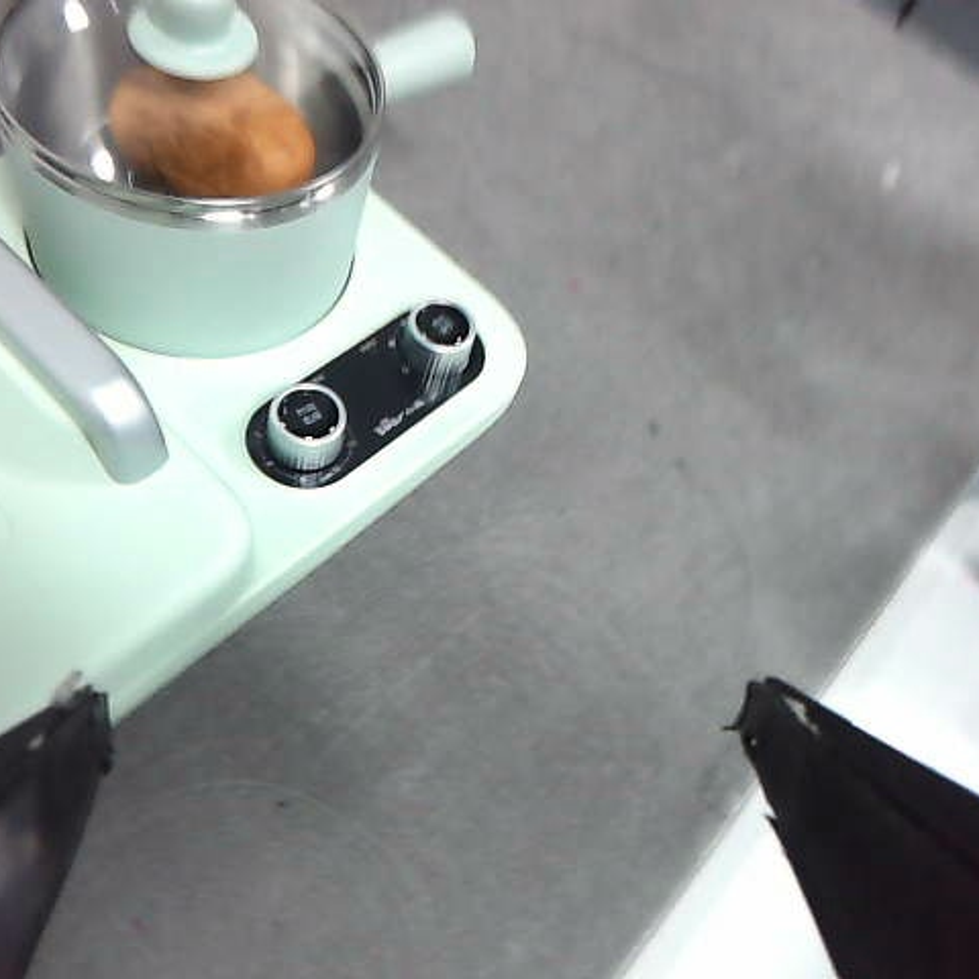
> L/R offset to the mint-green knob from the tips? No need to be exact.
Approximately 9 centimeters left.
> How far is the mint-green knob displaced vertically from the end effector's aim, in the end effector frame? No need to be exact.
11 centimeters up relative to the gripper axis.
